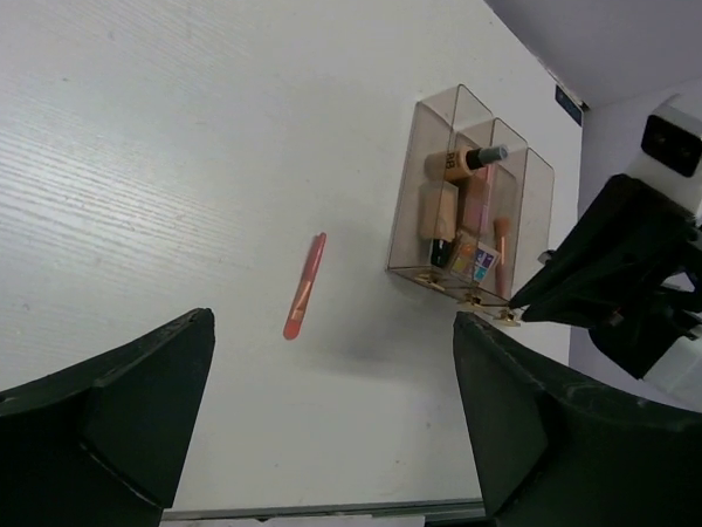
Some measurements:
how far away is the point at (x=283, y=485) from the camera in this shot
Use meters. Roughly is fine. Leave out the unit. 0.41
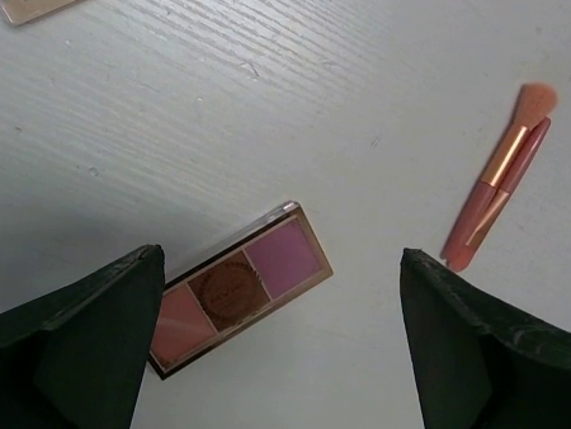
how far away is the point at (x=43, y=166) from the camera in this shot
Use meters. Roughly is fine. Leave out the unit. 0.22
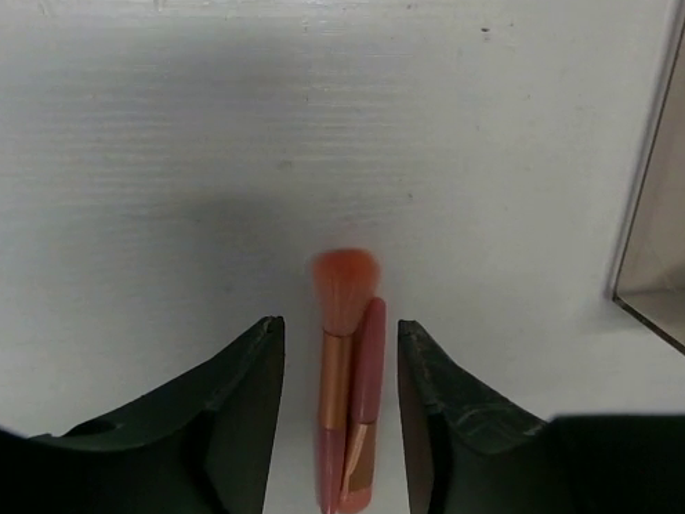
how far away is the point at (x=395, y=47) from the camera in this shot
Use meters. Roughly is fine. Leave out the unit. 0.15
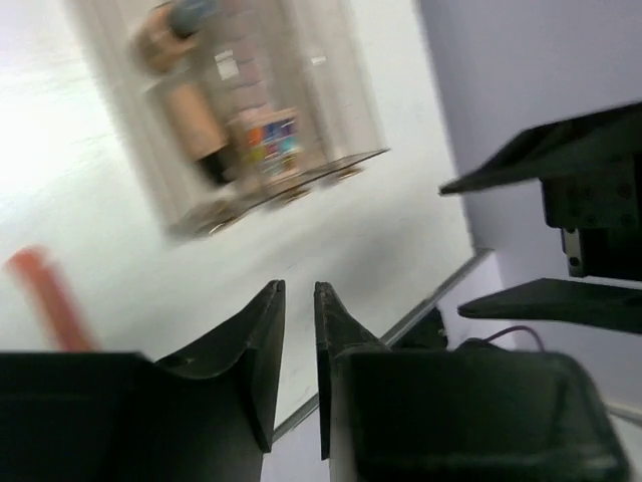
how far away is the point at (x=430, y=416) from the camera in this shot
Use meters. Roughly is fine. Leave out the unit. 0.03
